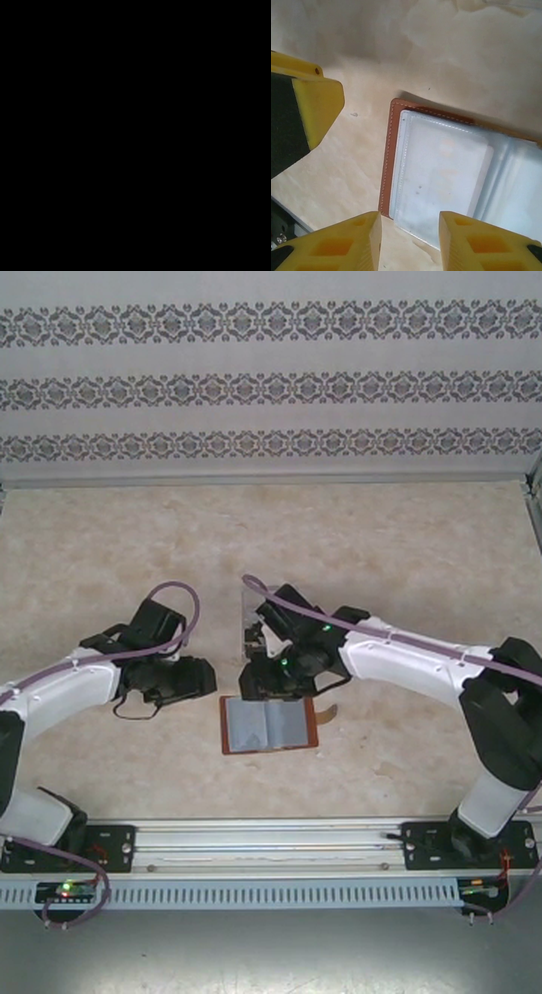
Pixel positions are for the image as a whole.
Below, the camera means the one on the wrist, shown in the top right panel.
To be level with the card holder @ (454, 164), the gripper must still advance 5 cm.
Relative to my fingers, the card holder @ (454, 164) is on my right.
